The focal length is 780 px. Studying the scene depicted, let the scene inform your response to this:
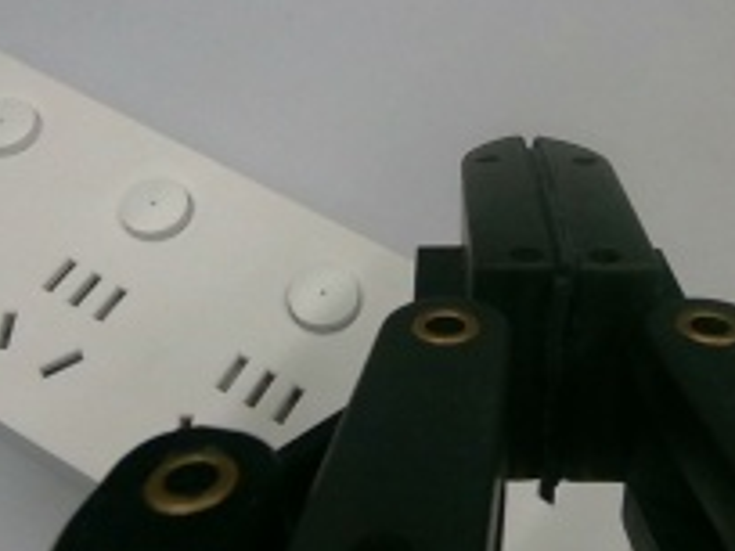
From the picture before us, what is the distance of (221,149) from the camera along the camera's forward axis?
0.220 meters

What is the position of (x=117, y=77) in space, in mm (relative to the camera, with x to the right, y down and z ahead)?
(-71, -57, 233)

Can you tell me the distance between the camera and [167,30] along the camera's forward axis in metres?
0.241

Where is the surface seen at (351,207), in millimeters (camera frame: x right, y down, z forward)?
(-4, -18, 210)

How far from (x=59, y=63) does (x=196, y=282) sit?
107 millimetres

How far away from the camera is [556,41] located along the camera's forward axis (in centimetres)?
23.7

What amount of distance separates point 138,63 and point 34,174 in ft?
0.222

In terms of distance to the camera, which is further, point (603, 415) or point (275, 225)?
point (275, 225)

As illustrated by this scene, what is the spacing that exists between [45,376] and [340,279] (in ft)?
0.193

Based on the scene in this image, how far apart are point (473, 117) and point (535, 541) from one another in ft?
0.412

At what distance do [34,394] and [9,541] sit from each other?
38mm

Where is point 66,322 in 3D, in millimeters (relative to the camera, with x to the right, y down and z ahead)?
(-59, 9, 164)

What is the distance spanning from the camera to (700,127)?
8.64 inches

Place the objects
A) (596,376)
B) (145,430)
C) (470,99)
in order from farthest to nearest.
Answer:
(470,99) → (145,430) → (596,376)

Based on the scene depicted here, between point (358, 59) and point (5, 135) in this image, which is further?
point (358, 59)

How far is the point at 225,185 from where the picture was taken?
179 mm

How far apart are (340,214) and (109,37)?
3.66 inches

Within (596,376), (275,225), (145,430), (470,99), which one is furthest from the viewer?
(470,99)

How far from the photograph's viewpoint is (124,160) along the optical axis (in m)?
0.182

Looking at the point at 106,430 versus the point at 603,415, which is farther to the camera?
the point at 106,430

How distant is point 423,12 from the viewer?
243mm

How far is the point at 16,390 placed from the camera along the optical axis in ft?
0.517

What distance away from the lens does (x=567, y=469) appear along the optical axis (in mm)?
73
